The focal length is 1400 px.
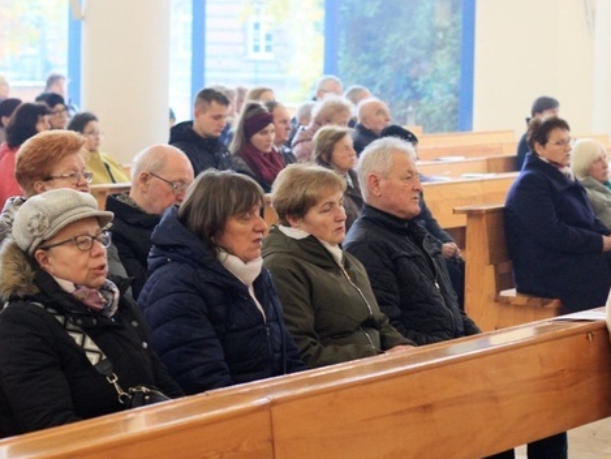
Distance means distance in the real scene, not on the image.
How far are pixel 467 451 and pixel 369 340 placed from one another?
3.87 feet

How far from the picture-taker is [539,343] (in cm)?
349

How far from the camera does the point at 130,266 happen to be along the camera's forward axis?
15.3 feet

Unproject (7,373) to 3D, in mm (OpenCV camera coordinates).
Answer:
(-679, 327, 3186)

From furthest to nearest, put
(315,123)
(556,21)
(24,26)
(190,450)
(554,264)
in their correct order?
(24,26), (556,21), (315,123), (554,264), (190,450)

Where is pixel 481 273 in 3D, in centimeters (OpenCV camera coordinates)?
(83, 21, 664)

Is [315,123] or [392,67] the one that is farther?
[392,67]

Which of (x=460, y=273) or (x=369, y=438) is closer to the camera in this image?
(x=369, y=438)

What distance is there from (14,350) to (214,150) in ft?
13.5

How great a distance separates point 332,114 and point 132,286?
152 inches

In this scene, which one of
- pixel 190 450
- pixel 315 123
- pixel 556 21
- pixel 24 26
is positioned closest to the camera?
pixel 190 450

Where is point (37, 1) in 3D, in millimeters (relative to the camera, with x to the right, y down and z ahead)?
(-3536, -2996, 18449)

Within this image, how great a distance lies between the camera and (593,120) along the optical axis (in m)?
13.9

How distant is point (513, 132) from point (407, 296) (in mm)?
9216

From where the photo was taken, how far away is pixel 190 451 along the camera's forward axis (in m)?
2.46

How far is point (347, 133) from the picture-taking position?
251 inches

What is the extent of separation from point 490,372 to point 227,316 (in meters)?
0.83

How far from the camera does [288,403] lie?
268cm

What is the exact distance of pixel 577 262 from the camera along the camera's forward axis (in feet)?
21.8

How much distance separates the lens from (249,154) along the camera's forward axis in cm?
753

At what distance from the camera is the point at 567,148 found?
677cm

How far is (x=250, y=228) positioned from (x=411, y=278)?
1.01 metres

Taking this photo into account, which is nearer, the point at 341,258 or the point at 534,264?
the point at 341,258
